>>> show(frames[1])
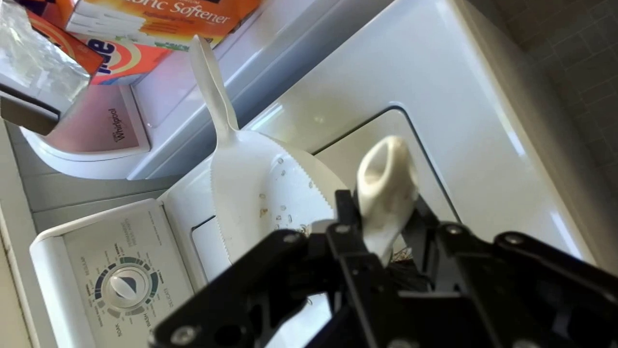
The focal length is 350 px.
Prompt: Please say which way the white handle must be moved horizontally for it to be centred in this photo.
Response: right

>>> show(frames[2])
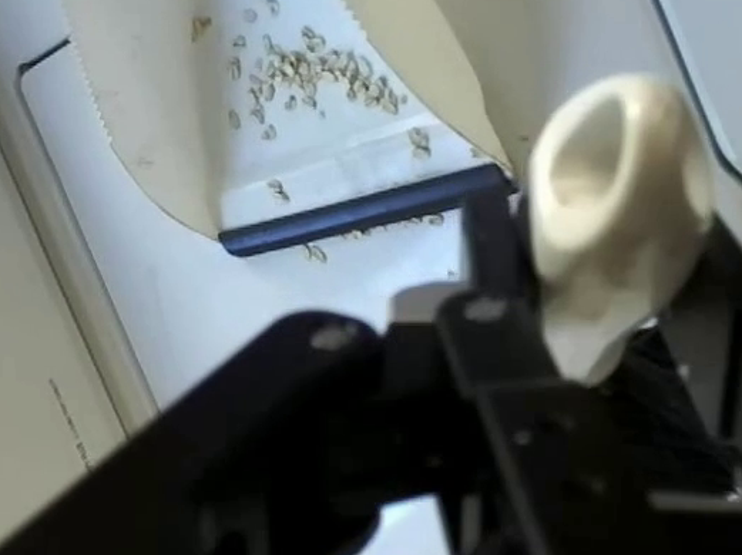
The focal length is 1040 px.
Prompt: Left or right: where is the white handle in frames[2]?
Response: right

